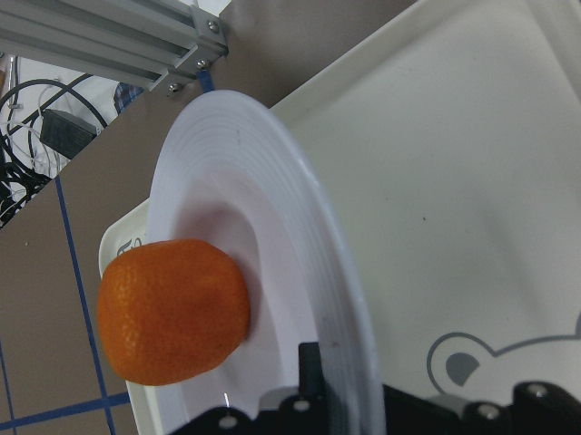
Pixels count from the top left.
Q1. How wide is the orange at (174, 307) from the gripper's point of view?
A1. About 7.0 cm.

